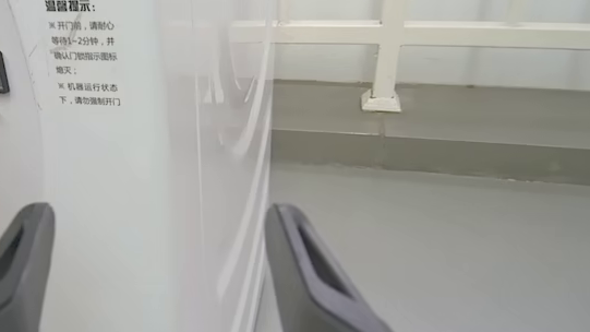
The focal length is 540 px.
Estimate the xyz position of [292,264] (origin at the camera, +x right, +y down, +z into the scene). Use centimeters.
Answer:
(0.0, 1.7, 9.4)

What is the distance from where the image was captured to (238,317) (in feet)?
1.746

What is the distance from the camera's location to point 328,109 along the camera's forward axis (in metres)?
1.248

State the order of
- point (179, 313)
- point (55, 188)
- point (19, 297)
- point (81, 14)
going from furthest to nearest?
point (179, 313) → point (55, 188) → point (81, 14) → point (19, 297)

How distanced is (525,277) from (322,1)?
2.249 ft

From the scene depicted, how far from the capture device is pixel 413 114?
1.247m

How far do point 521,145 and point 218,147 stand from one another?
907 millimetres

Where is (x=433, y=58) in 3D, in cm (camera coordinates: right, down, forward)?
(30.4, -24.5, 135.4)

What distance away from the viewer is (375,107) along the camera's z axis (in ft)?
4.065

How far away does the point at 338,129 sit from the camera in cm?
117.1

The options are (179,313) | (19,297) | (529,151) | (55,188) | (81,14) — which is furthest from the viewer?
(529,151)

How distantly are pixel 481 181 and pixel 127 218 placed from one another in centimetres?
100.4

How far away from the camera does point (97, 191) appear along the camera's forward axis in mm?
250

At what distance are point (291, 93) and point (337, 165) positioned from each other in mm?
244

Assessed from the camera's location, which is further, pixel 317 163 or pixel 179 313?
pixel 317 163

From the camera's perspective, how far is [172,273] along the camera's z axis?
275 millimetres

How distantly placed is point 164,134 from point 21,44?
0.076m

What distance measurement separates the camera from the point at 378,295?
84.7 cm

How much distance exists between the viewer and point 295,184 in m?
1.122

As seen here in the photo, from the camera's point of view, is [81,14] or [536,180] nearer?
[81,14]

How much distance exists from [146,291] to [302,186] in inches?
33.10

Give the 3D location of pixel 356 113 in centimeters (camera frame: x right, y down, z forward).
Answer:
(12.6, -11.4, 124.0)

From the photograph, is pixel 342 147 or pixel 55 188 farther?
pixel 342 147
